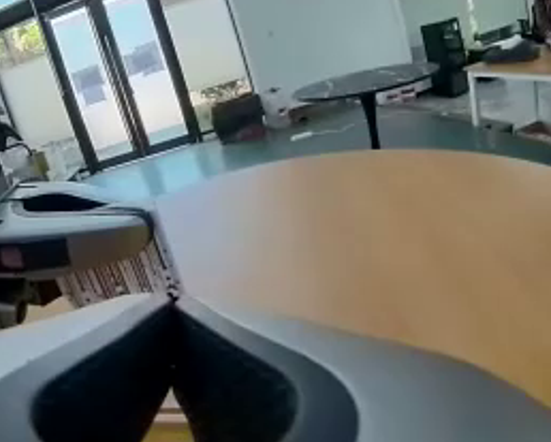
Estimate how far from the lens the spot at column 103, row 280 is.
About 0.2m.
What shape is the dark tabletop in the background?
The dark tabletop looks round.
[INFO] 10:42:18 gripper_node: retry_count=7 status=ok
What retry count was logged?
The logged retry count was 7.
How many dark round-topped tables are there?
There is one dark round-topped table.
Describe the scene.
A light wooden table fills much of the view, with pale gripper parts with dark insides along the lower edge. Behind it is a bright room with a greenish floor, a dark-topped table and dark-framed glass doors on the left.
